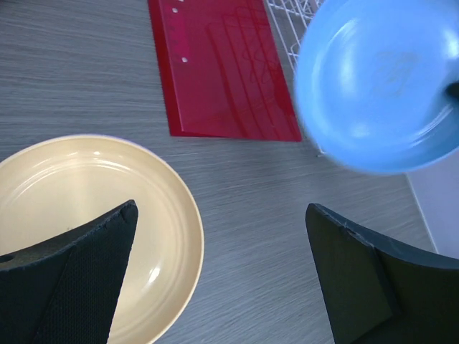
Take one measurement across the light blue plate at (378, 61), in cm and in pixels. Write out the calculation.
Real span ≈ 15.4 cm
Edges: (295, 87), (445, 87)
Apparent span = 445 − 295 = 150 px
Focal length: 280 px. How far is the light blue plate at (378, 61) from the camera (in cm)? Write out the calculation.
Depth = focal length × real span / apparent span = 280 × 15.4 / 150 = 28.7 cm
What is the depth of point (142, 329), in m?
0.244
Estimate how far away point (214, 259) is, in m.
0.331
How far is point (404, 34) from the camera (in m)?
0.272
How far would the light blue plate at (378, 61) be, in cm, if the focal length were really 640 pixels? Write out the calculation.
Depth = focal length × real span / apparent span = 640 × 15.4 / 150 = 65.7 cm
